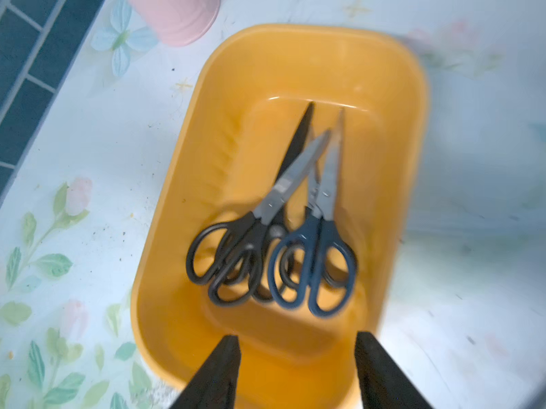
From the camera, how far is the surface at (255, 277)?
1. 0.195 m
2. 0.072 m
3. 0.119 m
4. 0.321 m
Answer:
1
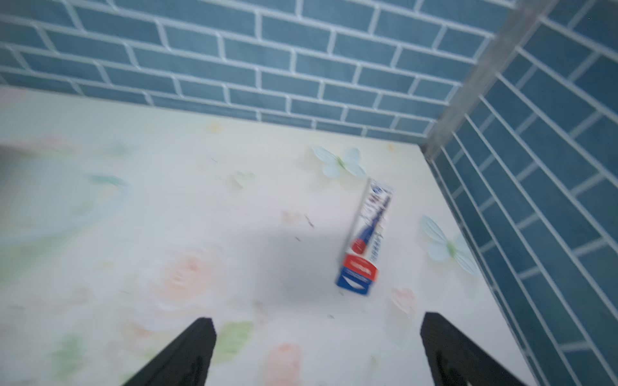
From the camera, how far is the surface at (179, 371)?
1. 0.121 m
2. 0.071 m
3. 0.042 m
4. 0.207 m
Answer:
2
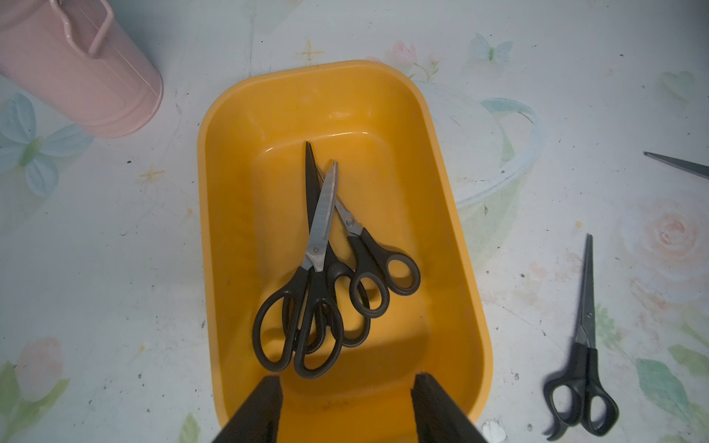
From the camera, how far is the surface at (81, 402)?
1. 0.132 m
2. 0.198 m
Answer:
2
